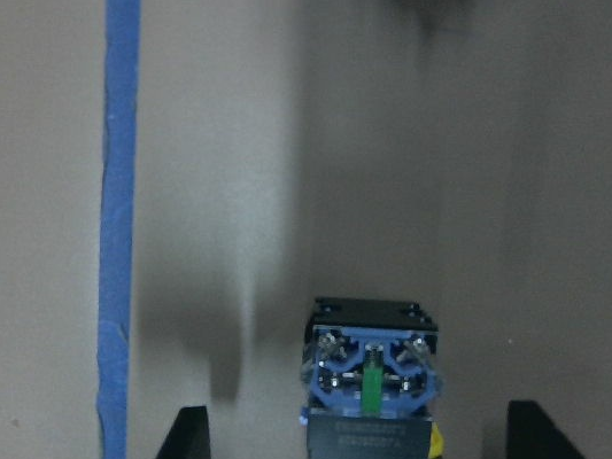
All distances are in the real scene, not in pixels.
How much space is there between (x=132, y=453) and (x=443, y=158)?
0.136 m

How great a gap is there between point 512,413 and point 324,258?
0.067 meters

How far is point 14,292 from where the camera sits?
167 millimetres

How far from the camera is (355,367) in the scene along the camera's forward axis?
0.139 m

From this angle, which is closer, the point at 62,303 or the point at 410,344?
the point at 410,344

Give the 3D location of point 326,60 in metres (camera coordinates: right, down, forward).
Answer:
(0.006, -0.049, 0.155)

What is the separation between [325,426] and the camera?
138mm

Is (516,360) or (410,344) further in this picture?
(516,360)

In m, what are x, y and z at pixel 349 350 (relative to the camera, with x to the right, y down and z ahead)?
(0.011, 0.032, 0.139)

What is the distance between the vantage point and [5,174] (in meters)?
0.162

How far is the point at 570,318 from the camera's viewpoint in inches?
6.45

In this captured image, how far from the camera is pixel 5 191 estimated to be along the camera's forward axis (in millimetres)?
162

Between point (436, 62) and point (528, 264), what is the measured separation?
0.067 m

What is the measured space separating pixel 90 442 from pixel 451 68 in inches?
6.39

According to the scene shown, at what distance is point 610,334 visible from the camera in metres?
0.164

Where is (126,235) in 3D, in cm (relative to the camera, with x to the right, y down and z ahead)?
(-5.5, 0.2, 16.3)

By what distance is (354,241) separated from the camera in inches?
6.38

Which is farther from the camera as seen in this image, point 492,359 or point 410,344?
point 492,359

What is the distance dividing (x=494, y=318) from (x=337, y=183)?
0.064 m

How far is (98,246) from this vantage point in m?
0.164

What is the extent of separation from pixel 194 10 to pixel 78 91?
0.137 ft
